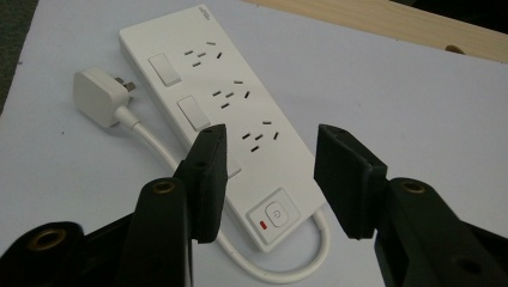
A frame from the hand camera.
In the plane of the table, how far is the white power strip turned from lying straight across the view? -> 54 deg
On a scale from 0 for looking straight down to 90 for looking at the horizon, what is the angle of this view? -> 25 deg
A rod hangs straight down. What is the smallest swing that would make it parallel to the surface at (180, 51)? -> 89 deg
